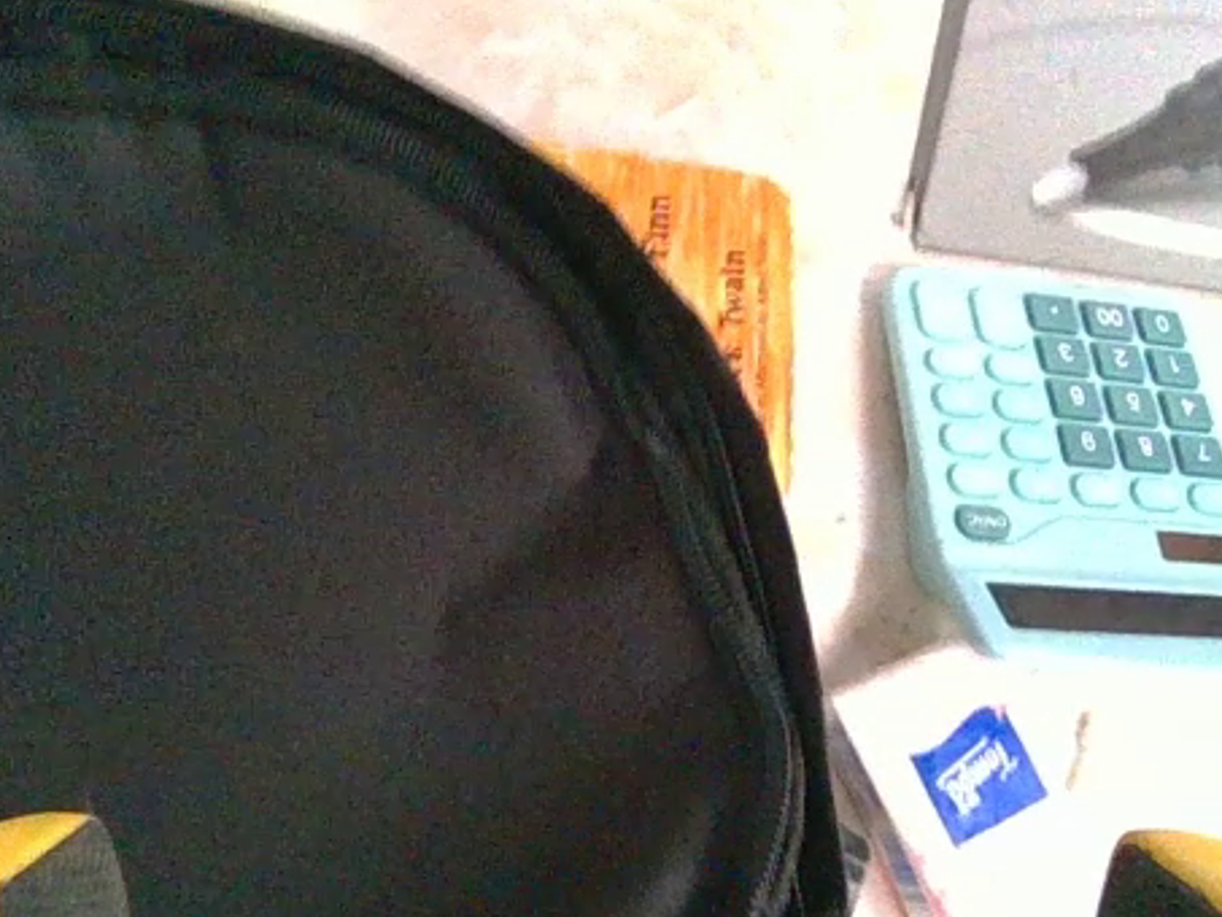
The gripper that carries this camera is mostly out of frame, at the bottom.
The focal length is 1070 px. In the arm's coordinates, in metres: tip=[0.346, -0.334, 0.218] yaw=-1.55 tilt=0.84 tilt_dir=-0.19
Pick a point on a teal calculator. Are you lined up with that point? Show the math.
Teal calculator: pixel (1118, 486)
Where the gripper would land if lowered vertically: (426, 886)
Error right in the picture: about 0.207 m
Error up in the picture: about 0.120 m
Picture right, in the arm's axes = (cos(yaw), sin(yaw)) = (cos(-1.55), sin(-1.55)) = (0.021, -1.000)
Picture up, in the arm's axes = (-sin(yaw), cos(yaw)) = (1.000, 0.021)
Move = error right * picture right + error up * picture up = 0.207 * (0.021, -1.000) + 0.120 * (1.000, 0.021) = (0.124, -0.204) m
New position = tip + move = (0.346, -0.334) + (0.124, -0.204) = (0.470, -0.538) m
Length of the move = sqrt(0.124^2 + (-0.204)^2) = 0.239 m
Lined up (within 0.02 m)? 0.239 >= 0.02, so no
